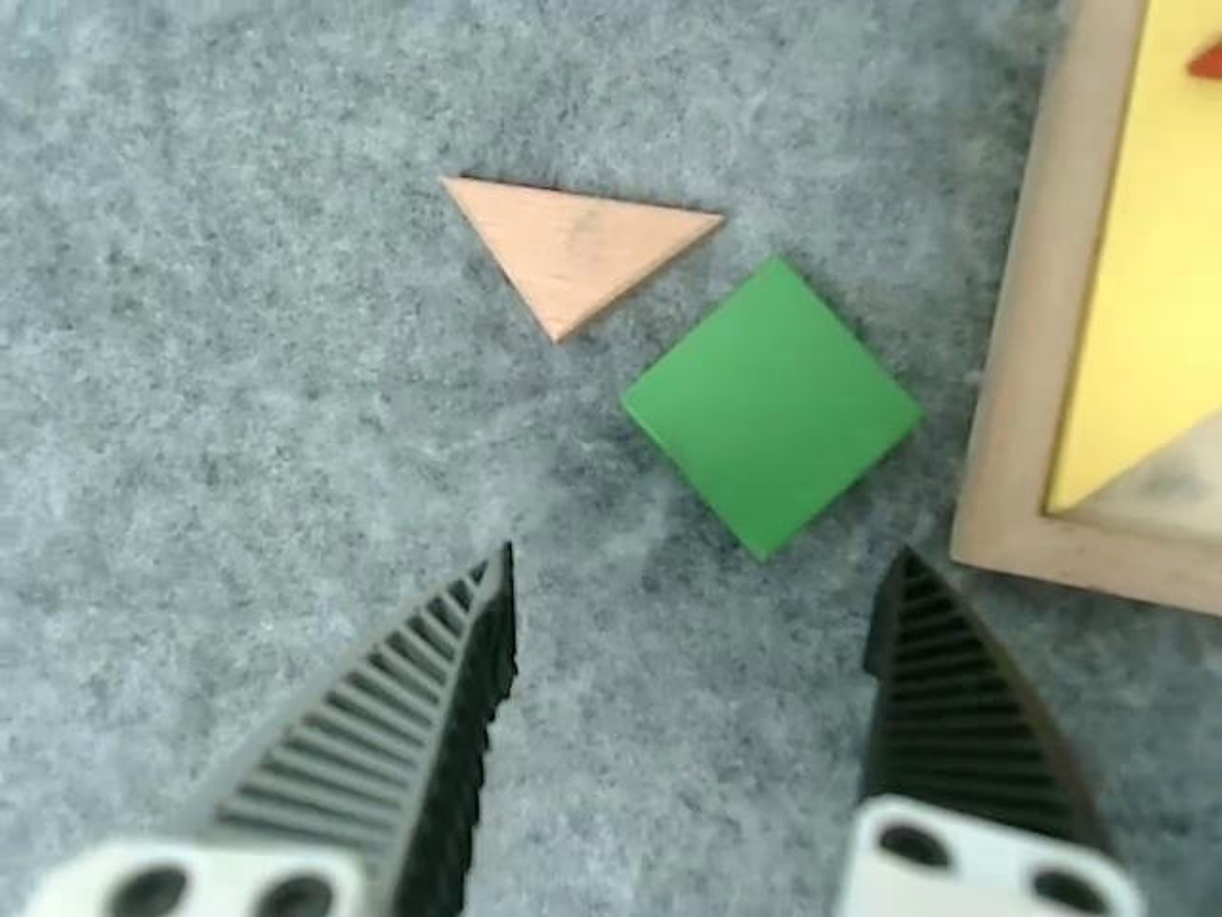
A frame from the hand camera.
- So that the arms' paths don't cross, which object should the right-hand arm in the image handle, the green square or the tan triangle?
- The green square.
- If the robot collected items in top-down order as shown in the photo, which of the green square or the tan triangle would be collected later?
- The green square.
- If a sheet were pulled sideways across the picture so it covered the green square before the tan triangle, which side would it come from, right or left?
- Right.
